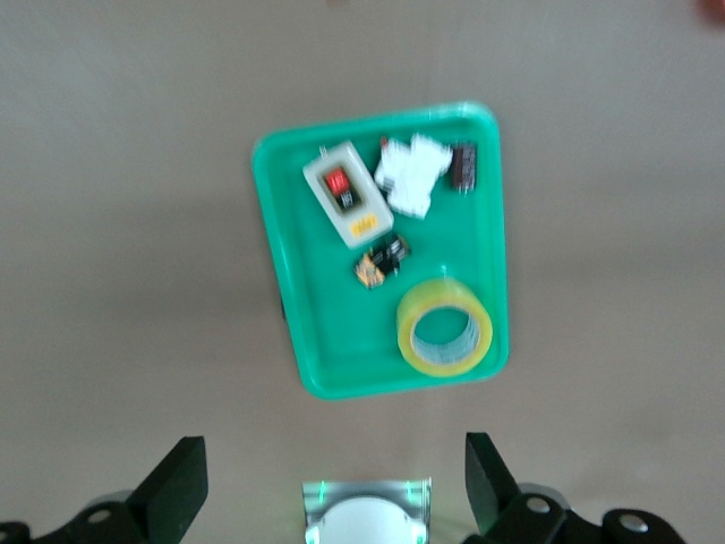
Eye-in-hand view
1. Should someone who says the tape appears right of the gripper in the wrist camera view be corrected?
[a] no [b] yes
[a]
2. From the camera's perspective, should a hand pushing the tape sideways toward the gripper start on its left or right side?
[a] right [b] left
[a]
